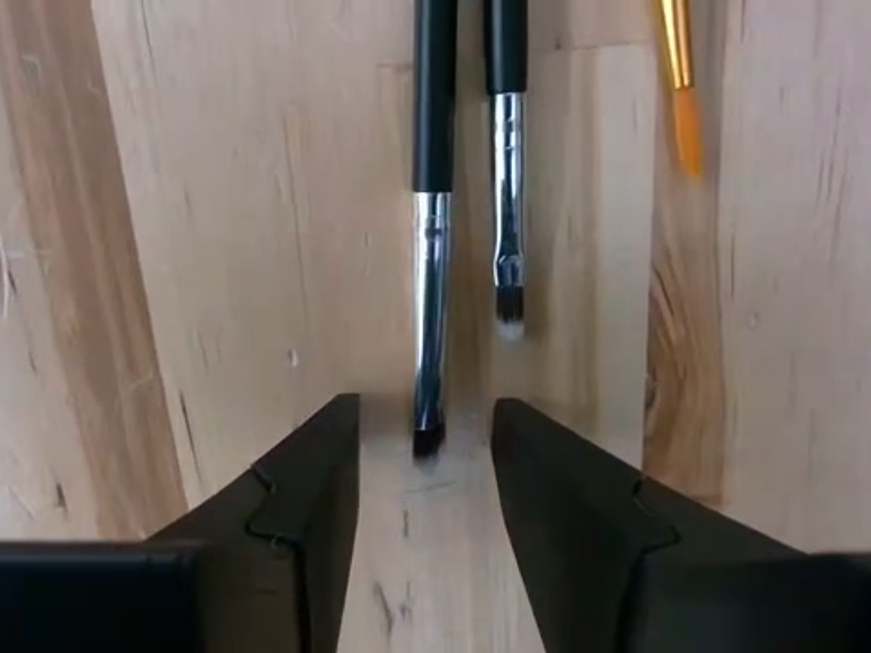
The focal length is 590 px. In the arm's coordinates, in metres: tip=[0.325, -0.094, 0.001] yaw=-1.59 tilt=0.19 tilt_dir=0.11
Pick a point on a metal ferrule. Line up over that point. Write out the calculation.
Metal ferrule: at (434, 202)
Going straight down, the gripper lands at: (429, 433)
Gap right in the picture ≈ -0.001 m
Gap up in the picture ≈ 0.041 m
Picture right, in the arm's axes = (cos(yaw), sin(yaw)) = (cos(-1.59), sin(-1.59)) = (-0.019, -1.000)
Picture up, in the arm's axes = (-sin(yaw), cos(yaw)) = (1.000, -0.019)
Move = gap right × picture right + gap up × picture up = -0.001 × (-0.019, -1.000) + 0.041 × (1.000, -0.019) = (0.041, 0.000) m
Goal = tip + move = (0.325, -0.094) + (0.041, 0.000) = (0.366, -0.094) m
Length of the move = √(0.041² + 0.000²) = 0.041 m
Lined up before the move (within 0.02 m)? 0.041 ≥ 0.02, so no
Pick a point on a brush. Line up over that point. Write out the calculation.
Brush: at (499, 53)
Going straight down, the gripper lands at: (429, 433)
Gap right in the picture ≈ 0.008 m
Gap up in the picture ≈ 0.062 m
Picture right, in the arm's axes = (cos(yaw), sin(yaw)) = (cos(-1.59), sin(-1.59)) = (-0.019, -1.000)
Picture up, in the arm's axes = (-sin(yaw), cos(yaw)) = (1.000, -0.019)
Move = gap right × picture right + gap up × picture up = 0.008 × (-0.019, -1.000) + 0.062 × (1.000, -0.019) = (0.062, -0.009) m
Goal = tip + move = (0.325, -0.094) + (0.062, -0.009) = (0.387, -0.103) m
Length of the move = √(0.062² + (-0.009)²) = 0.063 m
Lined up before the move (within 0.02 m)? 0.063 ≥ 0.02, so no
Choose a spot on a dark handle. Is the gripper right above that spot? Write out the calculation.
Dark handle: at (434, 53)
Going straight down, the gripper lands at: (429, 433)
Gap right in the picture ≈ -0.001 m
Gap up in the picture ≈ 0.062 m
Picture right, in the arm's axes = (cos(yaw), sin(yaw)) = (cos(-1.59), sin(-1.59)) = (-0.019, -1.000)
Picture up, in the arm's axes = (-sin(yaw), cos(yaw)) = (1.000, -0.019)
Move = gap right × picture right + gap up × picture up = -0.001 × (-0.019, -1.000) + 0.062 × (1.000, -0.019) = (0.062, 0.000) m
Goal = tip + move = (0.325, -0.094) + (0.062, 0.000) = (0.387, -0.094) m
Length of the move = √(0.062² + 0.000²) = 0.062 m
Lined up (within 0.02 m)? 0.062 ≥ 0.02, so no
